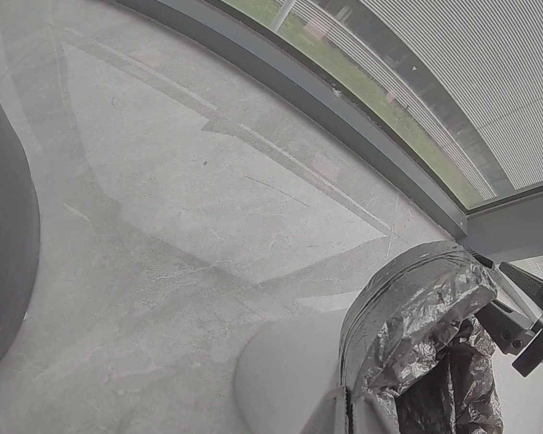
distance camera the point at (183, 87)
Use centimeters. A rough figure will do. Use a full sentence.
Measured from the camera, the point at (183, 87) is 42 cm away.
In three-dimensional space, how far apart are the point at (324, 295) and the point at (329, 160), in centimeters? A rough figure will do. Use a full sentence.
The actual distance between the point at (324, 295) and the point at (329, 160) is close to 27 cm.
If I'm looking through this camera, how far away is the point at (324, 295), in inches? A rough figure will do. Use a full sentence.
Measured from the camera, the point at (324, 295) is 16 in away.
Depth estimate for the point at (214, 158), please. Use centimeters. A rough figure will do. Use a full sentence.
In this image, the depth of the point at (214, 158) is roughly 40 cm.
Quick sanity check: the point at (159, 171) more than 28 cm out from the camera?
yes
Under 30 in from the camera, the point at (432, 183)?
yes
